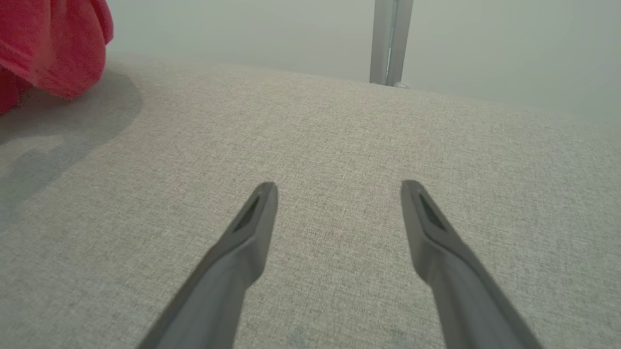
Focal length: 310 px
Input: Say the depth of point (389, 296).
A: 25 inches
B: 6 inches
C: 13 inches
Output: B
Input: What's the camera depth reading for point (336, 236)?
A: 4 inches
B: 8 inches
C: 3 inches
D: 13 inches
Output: B
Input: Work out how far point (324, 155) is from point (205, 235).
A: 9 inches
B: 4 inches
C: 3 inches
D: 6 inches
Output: B
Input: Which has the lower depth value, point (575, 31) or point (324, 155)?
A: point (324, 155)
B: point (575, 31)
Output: A
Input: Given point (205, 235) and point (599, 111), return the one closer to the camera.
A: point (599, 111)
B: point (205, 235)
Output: B
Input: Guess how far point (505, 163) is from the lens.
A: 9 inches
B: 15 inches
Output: A
